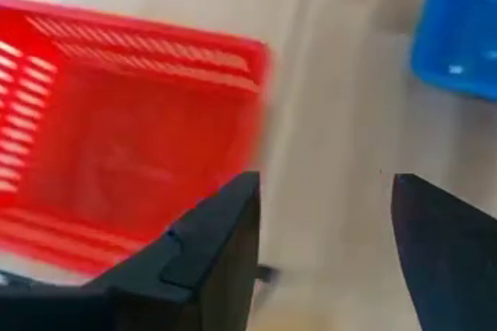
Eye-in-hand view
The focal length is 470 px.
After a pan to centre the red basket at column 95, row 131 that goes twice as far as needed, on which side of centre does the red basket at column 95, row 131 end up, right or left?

right

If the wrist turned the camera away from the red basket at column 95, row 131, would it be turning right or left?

right

